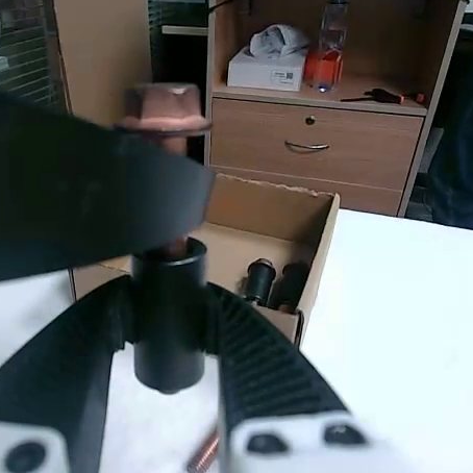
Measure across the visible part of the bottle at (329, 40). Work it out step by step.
Physical size ≈ 6.0 cm
Opposite edges: (318, 39), (344, 42)
Size in the image = sqrt((344 - 318)^2 + (42 - 39)^2) = 26 px
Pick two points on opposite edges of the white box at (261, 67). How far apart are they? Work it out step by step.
Physical size ≈ 18.4 cm
Opposite edges: (228, 65), (303, 71)
Size in the image = sqrt((303 - 228)^2 + (71 - 65)^2) = 75 px
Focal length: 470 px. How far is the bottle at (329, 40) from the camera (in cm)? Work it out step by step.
Distance from the camera = focal length * physical size / size in the image = 470 * 6.0 / 26 = 108.5 cm
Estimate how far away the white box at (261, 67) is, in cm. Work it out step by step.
Distance from the camera = focal length * physical size / size in the image = 470 * 18.4 / 75 = 115.3 cm
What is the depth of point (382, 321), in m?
0.320
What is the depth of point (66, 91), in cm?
113.9
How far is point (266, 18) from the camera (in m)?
1.293
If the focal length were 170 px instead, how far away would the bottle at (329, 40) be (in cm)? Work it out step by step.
Distance from the camera = focal length * physical size / size in the image = 170 * 6.0 / 26 = 39.2 cm
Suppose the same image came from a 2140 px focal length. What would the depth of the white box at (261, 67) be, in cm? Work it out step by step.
Distance from the camera = focal length * physical size / size in the image = 2140 * 18.4 / 75 = 525.0 cm
